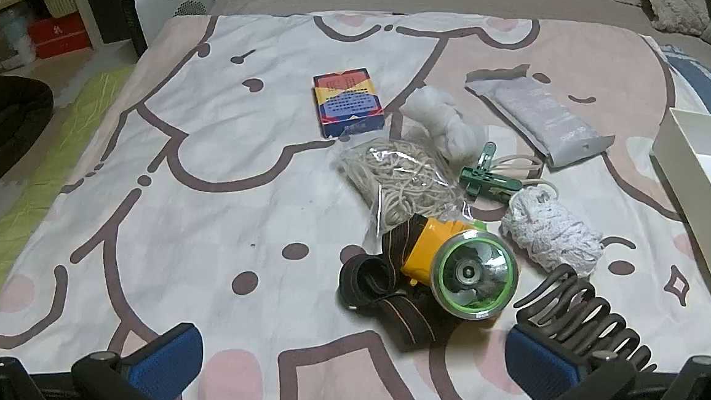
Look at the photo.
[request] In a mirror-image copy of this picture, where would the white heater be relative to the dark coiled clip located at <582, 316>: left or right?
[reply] right
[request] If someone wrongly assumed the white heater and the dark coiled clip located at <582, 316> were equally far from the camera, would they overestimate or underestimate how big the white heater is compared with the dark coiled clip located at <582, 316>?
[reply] underestimate
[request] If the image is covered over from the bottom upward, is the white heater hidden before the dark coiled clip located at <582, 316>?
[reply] no
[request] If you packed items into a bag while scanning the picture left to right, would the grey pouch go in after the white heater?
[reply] yes
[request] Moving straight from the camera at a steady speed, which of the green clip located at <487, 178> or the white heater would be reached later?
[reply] the white heater
